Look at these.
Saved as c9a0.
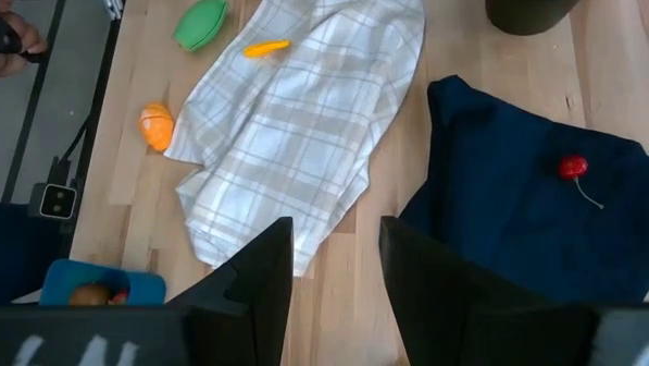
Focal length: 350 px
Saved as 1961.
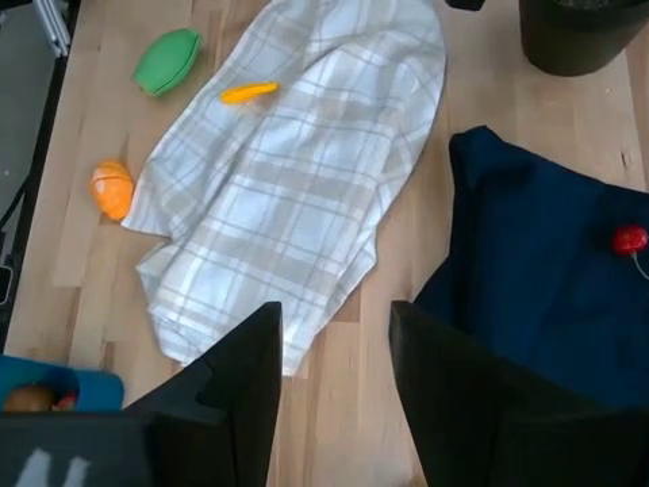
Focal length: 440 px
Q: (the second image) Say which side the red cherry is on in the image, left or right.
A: Right
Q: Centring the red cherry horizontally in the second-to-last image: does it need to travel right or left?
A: Left
